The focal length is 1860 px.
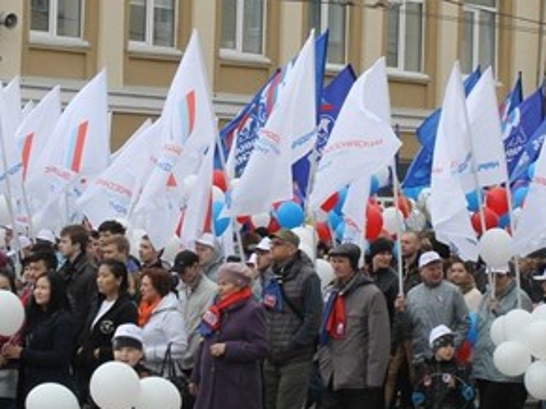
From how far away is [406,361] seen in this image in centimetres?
1571

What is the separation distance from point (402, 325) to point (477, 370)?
96 cm

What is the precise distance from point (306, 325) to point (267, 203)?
2169 millimetres

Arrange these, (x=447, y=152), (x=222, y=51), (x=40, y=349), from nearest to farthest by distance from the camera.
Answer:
(x=40, y=349) < (x=447, y=152) < (x=222, y=51)

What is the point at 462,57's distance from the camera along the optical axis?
37429 mm

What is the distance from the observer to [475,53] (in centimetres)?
3771

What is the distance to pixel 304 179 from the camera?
18401 mm

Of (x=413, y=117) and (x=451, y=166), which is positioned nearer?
(x=451, y=166)

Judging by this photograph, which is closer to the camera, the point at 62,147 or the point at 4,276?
the point at 4,276

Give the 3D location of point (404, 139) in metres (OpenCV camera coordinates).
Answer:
(2.55, -1.26, 36.20)

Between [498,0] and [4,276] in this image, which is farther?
[498,0]

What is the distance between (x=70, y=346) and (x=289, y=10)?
21538 mm

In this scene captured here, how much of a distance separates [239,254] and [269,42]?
16974 mm

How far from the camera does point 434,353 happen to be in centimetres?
1309

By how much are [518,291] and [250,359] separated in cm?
255

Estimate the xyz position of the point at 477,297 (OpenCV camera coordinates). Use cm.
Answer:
(180, 82, 1644)

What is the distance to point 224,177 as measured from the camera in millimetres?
19506

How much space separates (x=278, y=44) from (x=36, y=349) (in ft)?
70.0

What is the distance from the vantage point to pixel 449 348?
13.0 meters

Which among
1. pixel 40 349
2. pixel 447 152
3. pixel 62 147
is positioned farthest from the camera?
pixel 62 147

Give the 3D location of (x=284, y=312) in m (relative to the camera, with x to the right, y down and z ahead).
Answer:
(0.08, 0.80, 13.77)

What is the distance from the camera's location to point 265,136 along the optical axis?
51.6ft

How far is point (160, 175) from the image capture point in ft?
55.3
